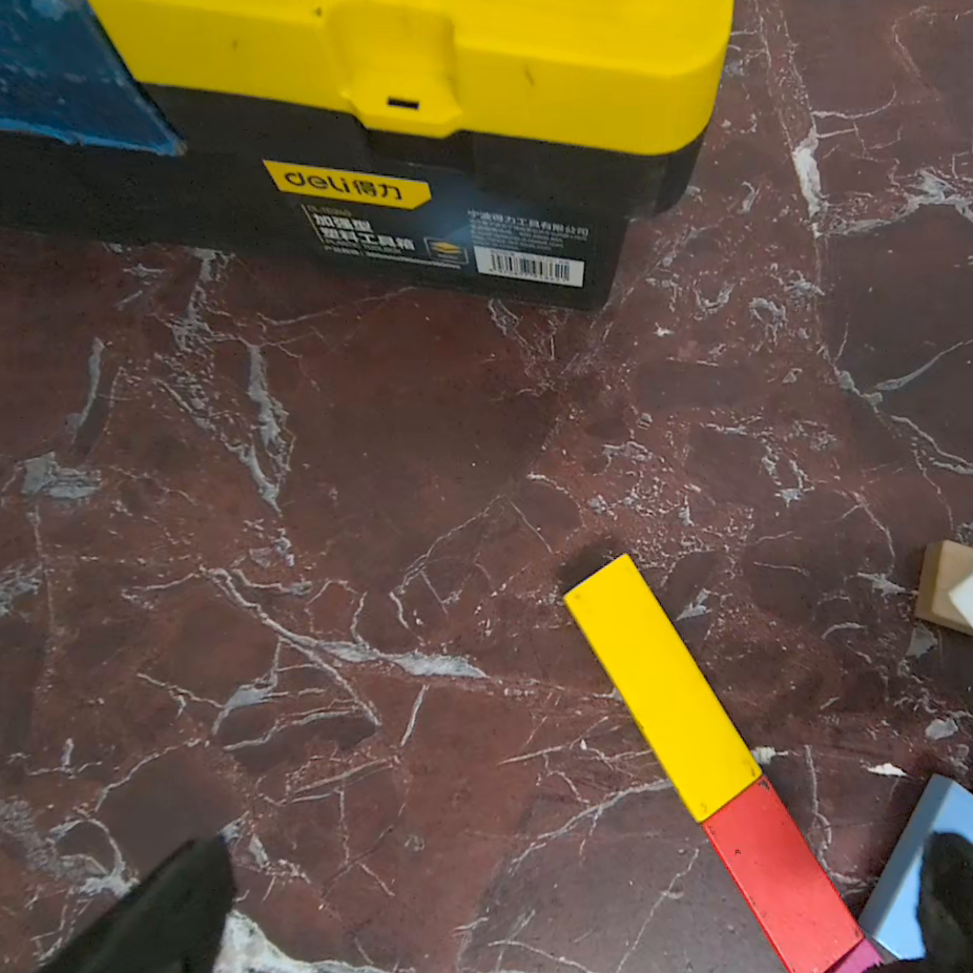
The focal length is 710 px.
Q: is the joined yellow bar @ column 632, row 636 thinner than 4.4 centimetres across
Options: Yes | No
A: Yes
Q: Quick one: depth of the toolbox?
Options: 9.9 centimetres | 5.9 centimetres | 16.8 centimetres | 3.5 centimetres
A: 16.8 centimetres
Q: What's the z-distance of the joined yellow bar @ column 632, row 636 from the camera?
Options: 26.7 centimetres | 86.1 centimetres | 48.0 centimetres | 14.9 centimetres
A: 26.7 centimetres
